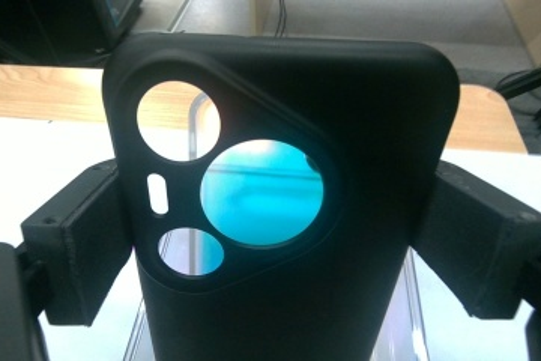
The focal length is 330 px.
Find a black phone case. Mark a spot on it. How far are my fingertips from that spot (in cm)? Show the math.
Where the fingertips would meet: at (270, 199), depth ≈ 11.2 cm
Black phone case: at (352, 100), depth ≈ 7.3 cm
Forward = object depth - fingertip depth = 7.3 - 11.2 = -3.9 cm
Right of the fingertips ≈ 1.5 cm
Down from the fingertips ≈ -2.4 cm
Distance = √(forward² + right² + down²) = √((-3.9)² + 1.5² + (-2.4)²) = 4.8 cm
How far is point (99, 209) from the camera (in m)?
0.07
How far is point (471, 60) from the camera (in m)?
1.42
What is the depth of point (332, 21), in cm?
163.5
